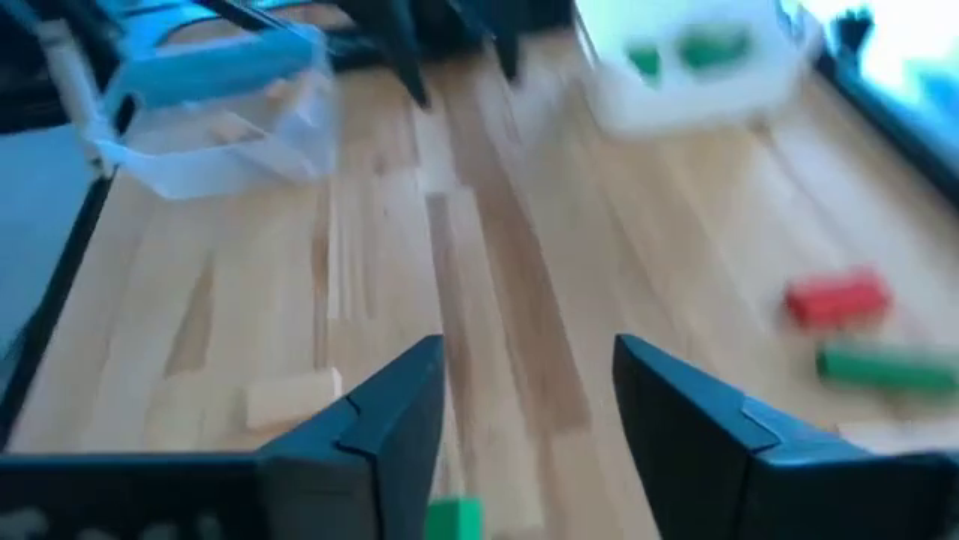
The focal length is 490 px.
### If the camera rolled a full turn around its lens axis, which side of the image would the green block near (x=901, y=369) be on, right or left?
right

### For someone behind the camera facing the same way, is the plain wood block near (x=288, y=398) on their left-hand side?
yes

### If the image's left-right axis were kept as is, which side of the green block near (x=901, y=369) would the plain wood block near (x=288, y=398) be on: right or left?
left

